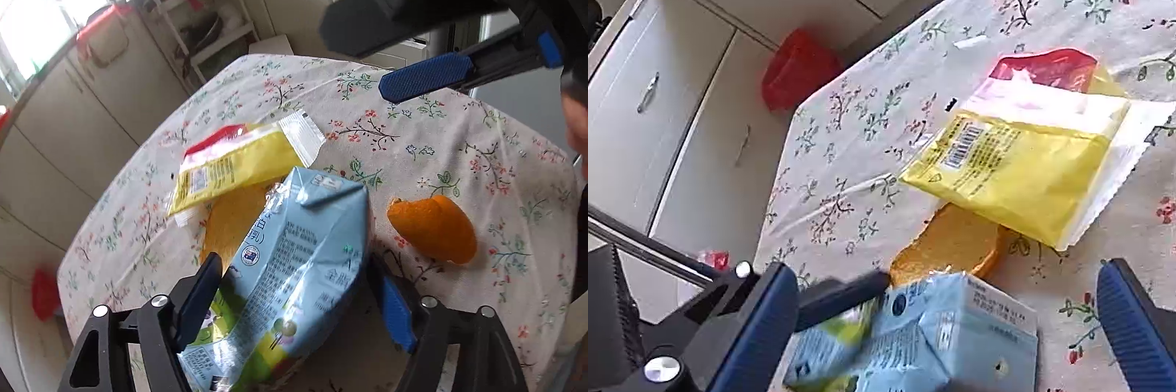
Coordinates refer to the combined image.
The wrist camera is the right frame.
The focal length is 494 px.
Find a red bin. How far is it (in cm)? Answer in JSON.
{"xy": [797, 67], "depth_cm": 139.2}
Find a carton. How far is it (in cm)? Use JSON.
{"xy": [948, 353], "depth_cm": 15.9}
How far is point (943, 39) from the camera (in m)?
0.369
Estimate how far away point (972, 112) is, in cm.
26.9
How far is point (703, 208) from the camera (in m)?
1.239
